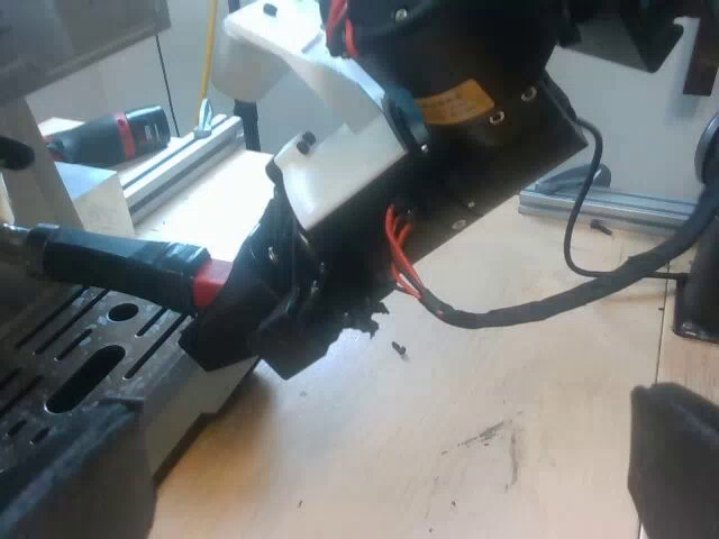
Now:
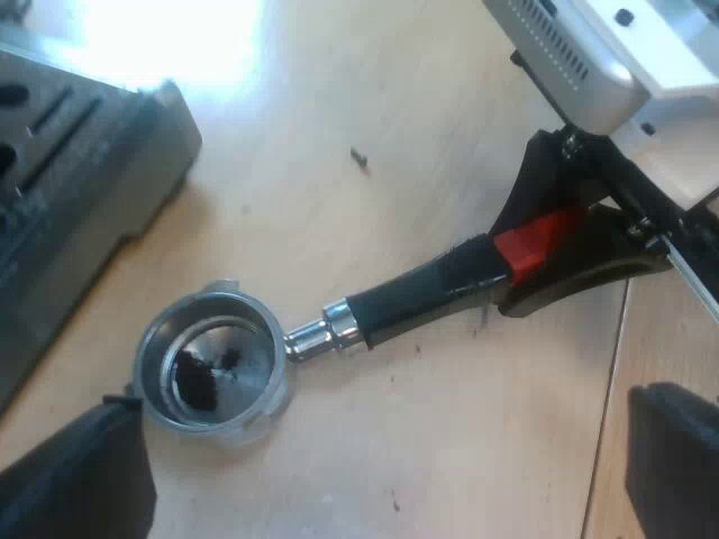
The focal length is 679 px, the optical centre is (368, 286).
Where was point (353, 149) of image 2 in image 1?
[394, 343]
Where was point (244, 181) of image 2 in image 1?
[303, 371]
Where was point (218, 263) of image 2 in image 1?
[279, 436]
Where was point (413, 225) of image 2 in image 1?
[448, 396]
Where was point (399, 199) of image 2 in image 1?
[435, 376]
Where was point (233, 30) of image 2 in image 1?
hidden
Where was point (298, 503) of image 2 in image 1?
out of view
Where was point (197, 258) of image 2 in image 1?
[262, 433]
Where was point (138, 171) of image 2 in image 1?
hidden
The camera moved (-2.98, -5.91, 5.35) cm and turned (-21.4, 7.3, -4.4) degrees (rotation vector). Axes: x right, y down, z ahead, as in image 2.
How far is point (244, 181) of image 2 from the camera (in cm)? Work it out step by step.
In image 1: (303, 371)
Lens distortion: small
With the camera's turn undone = (303, 371) rotated by (21.4, -7.3, 4.4) degrees = (214, 103)
Disparity in y = 103 - 181 = -78 px
Pixels from centre = 103 - 286 = -183 px
Depth = (focal length · move down - pixels from centre · move ahead) / disparity = (679 · (-5.91) - (-183) · 5.35) / (-78) = (-4012.89 - (-979.05)) / (-78) = -3033.84 / (-78) = 38.9 cm
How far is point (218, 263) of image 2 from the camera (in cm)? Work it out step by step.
In image 1: (279, 436)
Lens distortion: small
With the camera's turn undone = (279, 436) rotated by (21.4, -7.3, 4.4) degrees = (188, 169)
Disparity in y = 169 - 263 = -94 px
Pixels from centre = 169 - 286 = -117 px
Depth = (focal length · move down - pixels from centre · move ahead) / disparity = (679 · (-5.91) - (-117) · 5.35) / (-94) = (-4012.89 - (-625.95)) / (-94) = -3386.94 / (-94) = 36.0 cm
